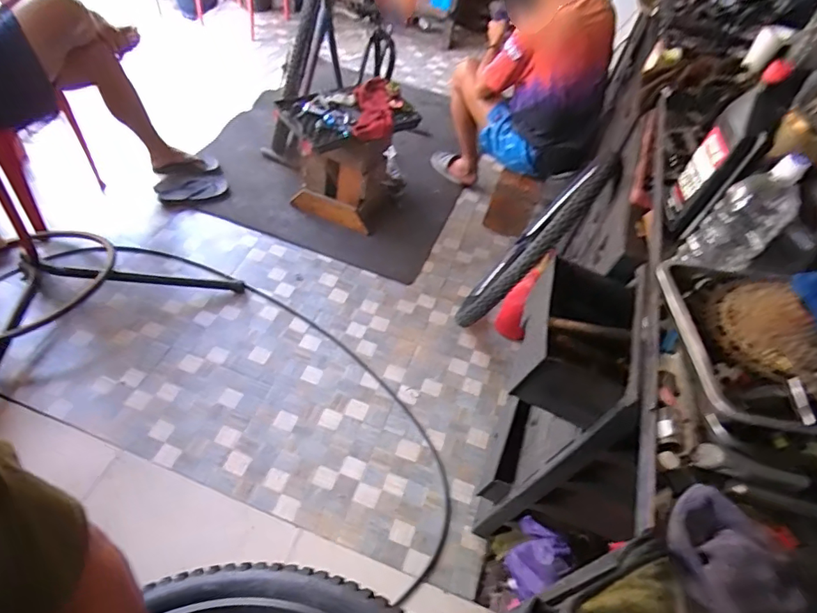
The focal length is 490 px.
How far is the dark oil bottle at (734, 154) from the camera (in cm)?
80.8
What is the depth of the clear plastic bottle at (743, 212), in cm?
70.7
